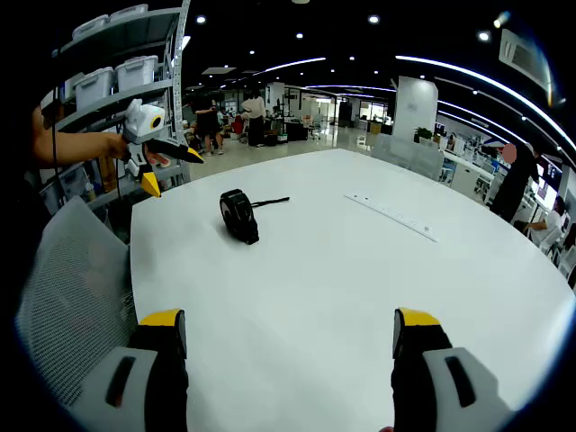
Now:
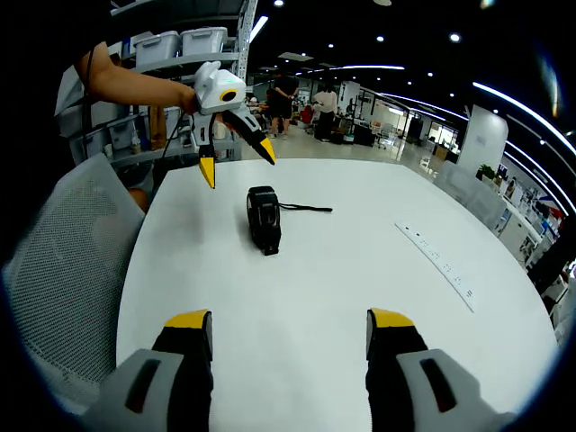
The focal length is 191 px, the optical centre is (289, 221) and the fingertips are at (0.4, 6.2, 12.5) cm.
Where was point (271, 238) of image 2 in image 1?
[250, 229]
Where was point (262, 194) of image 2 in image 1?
[234, 196]
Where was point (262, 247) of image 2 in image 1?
[245, 239]
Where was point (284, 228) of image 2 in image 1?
[257, 220]
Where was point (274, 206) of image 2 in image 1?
[246, 202]
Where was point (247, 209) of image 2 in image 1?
[222, 212]
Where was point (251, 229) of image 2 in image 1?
[230, 228]
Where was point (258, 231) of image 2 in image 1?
[239, 226]
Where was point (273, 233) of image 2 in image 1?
[251, 225]
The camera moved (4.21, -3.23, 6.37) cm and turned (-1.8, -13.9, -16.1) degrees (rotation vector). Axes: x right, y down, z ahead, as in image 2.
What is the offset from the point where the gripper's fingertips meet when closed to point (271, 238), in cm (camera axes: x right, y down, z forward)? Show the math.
In image 1: (250, 229)
Lens distortion: small
Corrected for the turn = (250, 229) rotated by (1.8, 13.9, 16.1) degrees = (296, 218)
Disparity in x = 296 - 271 = 25 px
Pixels from centre = 296 - 289 = 7 px
Depth = (focal length * move right - pixels from centre * move ahead) / disparity = (191 * 4.21 - 7 * 6.37) / 25 = (804.11 - 44.59) / 25 = 759.52 / 25 = 30.4 cm
Right of the camera = (x - centre x) * depth / focal length = (271 - 289) * 30.4 / 191 = -2.9 cm
Down from the camera = (y - centre y) * depth / focal length = (238 - 221) * 30.4 / 191 = 2.7 cm
From the fingertips = (right, down, depth) - fingertips = (-2.9, 2.7, 30.4) - (0.4, 6.2, 12.5) = (-3.3, -3.5, 17.9) cm
Would the fingertips close on that exact spot? no
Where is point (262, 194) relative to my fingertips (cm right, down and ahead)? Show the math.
In image 1: (234, 196)
Lens distortion: too large to triangulate
Depth ~ 29.7 cm
Right of the camera = (x - centre x) * depth / focal length = (262 - 289) * 29.7 / 191 = -4.2 cm
Down from the camera = (y - centre y) * depth / focal length = (194 - 221) * 29.7 / 191 = -4.2 cm
From the fingertips = (right, down, depth) - fingertips = (-4.2, -4.2, 29.7) - (0.4, 6.2, 12.5) = (-4.6, -10.4, 17.2) cm
Would the fingertips close on that exact spot? no
